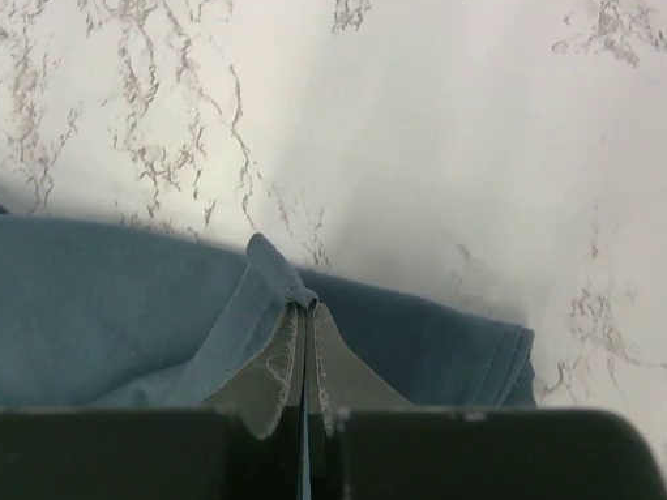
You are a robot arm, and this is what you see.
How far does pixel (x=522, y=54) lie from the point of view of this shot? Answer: The z-distance from the camera to pixel (x=522, y=54) is 0.206 m.
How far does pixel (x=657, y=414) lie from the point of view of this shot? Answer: The z-distance from the camera to pixel (x=657, y=414) is 0.197 m.
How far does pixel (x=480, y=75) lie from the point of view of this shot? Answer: The z-distance from the camera to pixel (x=480, y=75) is 0.207 m.
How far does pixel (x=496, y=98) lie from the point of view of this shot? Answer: The z-distance from the camera to pixel (x=496, y=98) is 0.206 m.
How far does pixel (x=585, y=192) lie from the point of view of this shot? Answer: The z-distance from the camera to pixel (x=585, y=192) is 0.202 m.
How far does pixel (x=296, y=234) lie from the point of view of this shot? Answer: The z-distance from the camera to pixel (x=296, y=234) is 0.208 m.
